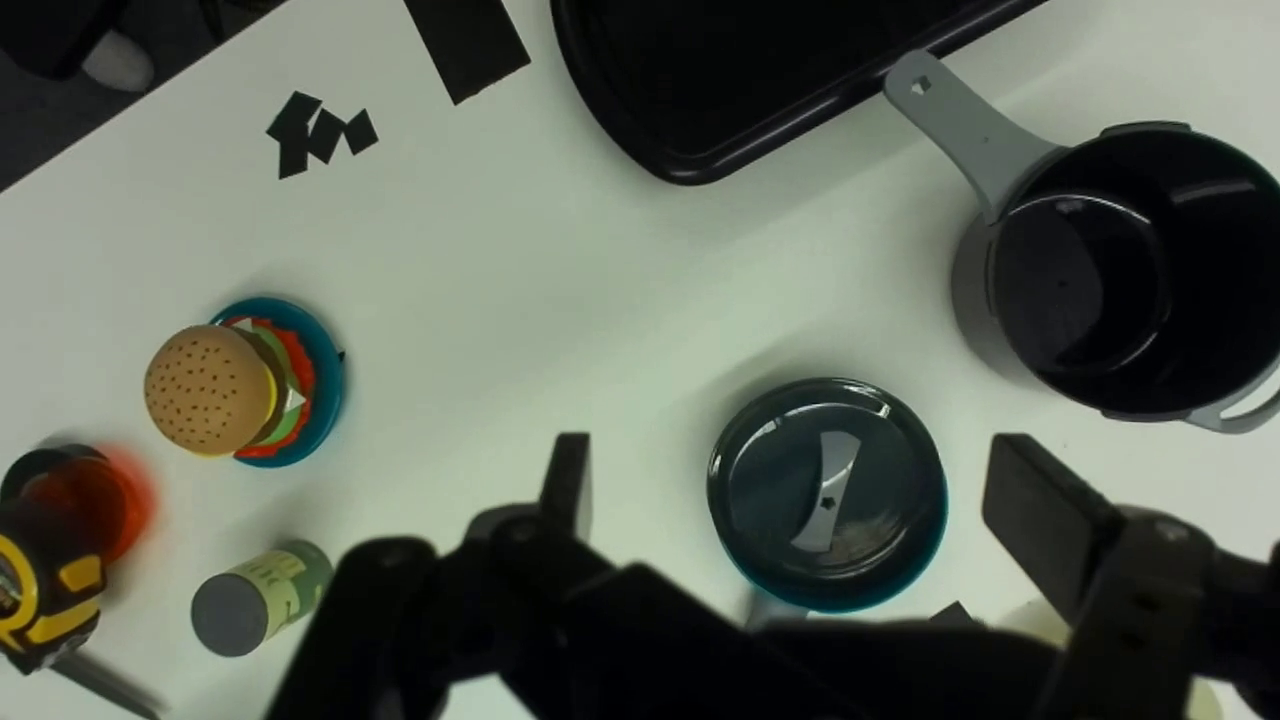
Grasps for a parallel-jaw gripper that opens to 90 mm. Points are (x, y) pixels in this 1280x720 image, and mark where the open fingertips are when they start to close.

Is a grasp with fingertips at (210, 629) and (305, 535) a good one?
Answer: Yes

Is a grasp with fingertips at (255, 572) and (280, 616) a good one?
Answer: No

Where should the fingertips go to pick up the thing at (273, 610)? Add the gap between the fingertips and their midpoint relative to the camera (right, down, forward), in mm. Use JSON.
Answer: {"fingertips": [[240, 542], [295, 646]], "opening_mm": 64, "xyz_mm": [-204, 127, 401]}

